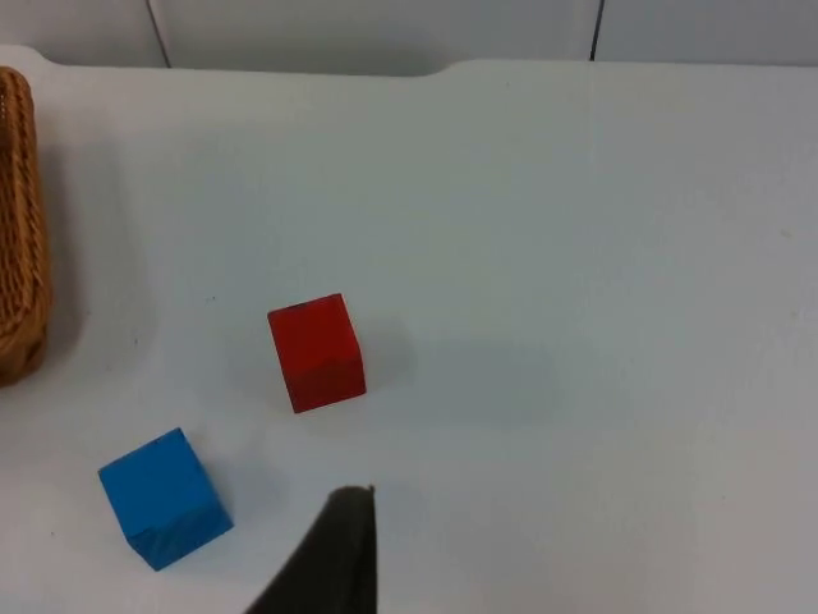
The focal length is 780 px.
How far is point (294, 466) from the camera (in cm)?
47.9
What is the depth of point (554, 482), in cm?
46.6
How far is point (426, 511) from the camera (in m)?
0.46
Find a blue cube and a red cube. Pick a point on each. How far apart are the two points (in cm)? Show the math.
Blue cube: at (164, 496), depth ≈ 41.9 cm
Red cube: at (316, 352), depth ≈ 46.9 cm
Difference in the image plane ≈ 10.6 cm
Depth difference = 46.9 − 41.9 = 5.0 cm
Straight-line distance = √(difference in the image plane² + depth difference²) = √(10.6² + 5.0²) = 11.7 cm
